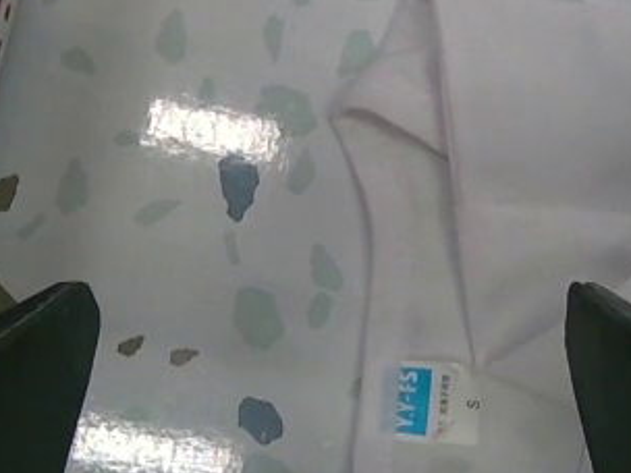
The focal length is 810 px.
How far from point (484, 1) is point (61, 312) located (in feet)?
0.583

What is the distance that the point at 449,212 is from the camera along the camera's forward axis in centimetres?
25.5

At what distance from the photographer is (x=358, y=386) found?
10.05 inches

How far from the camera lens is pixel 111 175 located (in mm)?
260

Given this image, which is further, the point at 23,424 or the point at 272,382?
the point at 272,382

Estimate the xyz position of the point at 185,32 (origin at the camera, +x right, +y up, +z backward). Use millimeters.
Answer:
(-42, 66, -259)

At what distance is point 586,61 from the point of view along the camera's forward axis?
0.254m

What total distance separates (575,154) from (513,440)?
0.092m

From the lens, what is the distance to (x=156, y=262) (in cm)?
25.9

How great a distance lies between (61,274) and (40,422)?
0.453 feet

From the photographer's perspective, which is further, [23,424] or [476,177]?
[476,177]

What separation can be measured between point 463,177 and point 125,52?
0.115 metres

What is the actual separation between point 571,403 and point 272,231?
0.108 metres

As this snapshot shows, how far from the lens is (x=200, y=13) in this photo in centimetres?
25.9

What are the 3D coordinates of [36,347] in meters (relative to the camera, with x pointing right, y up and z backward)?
(-0.041, -0.016, -0.125)

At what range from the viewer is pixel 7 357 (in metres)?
0.116

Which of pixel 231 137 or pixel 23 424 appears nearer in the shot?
pixel 23 424

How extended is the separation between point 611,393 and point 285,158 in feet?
0.505

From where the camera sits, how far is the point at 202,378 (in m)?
0.257

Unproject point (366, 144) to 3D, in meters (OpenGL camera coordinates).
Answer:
(0.016, 0.030, -0.256)

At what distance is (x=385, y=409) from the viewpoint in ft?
0.836
